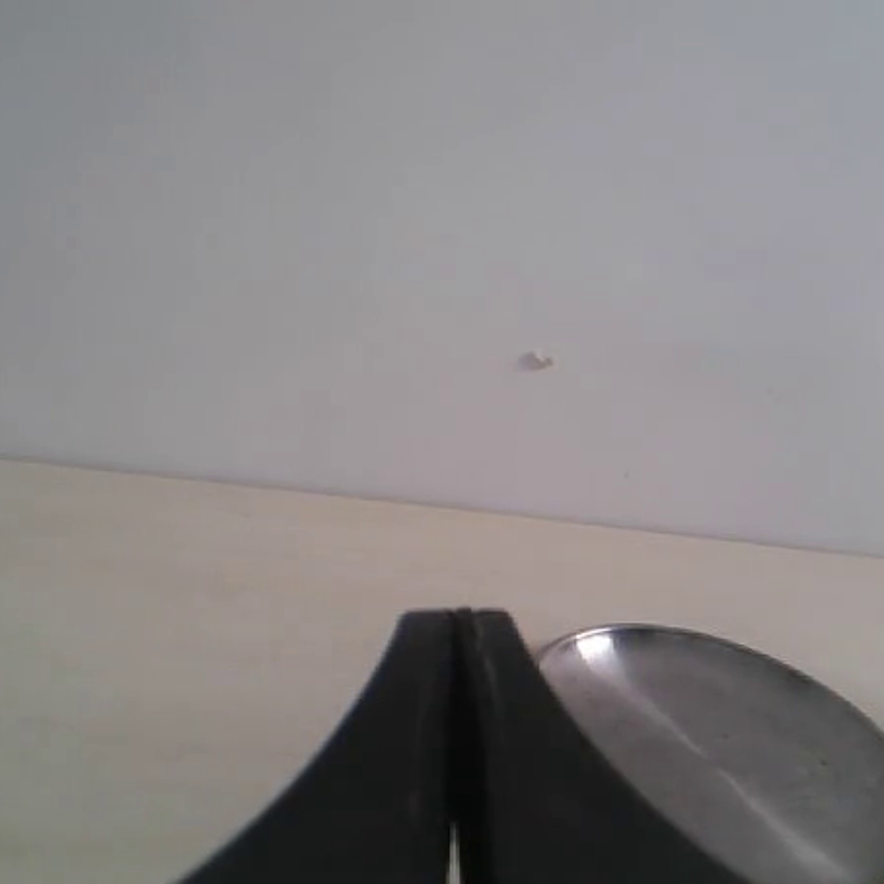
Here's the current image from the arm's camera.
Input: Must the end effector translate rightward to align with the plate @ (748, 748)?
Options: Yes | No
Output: Yes
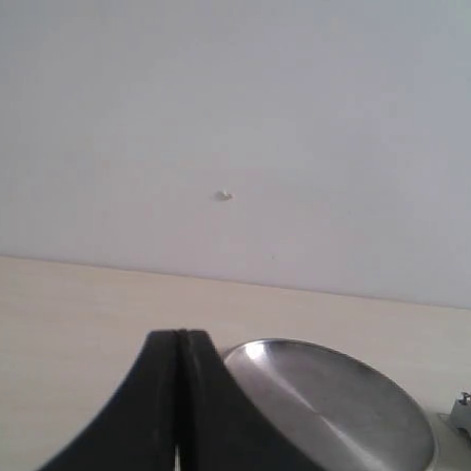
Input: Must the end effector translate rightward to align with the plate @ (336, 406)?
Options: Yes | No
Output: Yes
